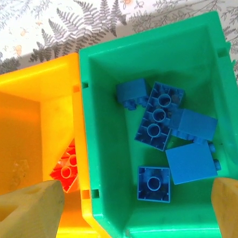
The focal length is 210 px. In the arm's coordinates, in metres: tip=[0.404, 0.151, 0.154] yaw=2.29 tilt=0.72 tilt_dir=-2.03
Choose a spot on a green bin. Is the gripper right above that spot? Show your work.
Green bin: at (176, 71)
Spot straight below the gripper: (173, 171)
Offset right in the image ≈ 0.005 m
Offset up in the image ≈ 0.105 m
Image right, in the arm's axes = (cos(yaw), sin(yaw)) = (cos(2.29), sin(2.29)) = (-0.659, 0.752)
Image up, in the arm's axes = (-sin(yaw), cos(yaw)) = (-0.752, -0.659)
Move = offset right * image right + offset up * image up = 0.005 * (-0.659, 0.752) + 0.105 * (-0.752, -0.659) = (-0.082, -0.065) m
Goal = tip + move = (0.404, 0.151) + (-0.082, -0.065) = (0.322, 0.086) m
Distance to move = sqrt((-0.082)^2 + (-0.065)^2) = 0.105 m
Lined up (within 0.02 m)? 0.105 >= 0.02, so no
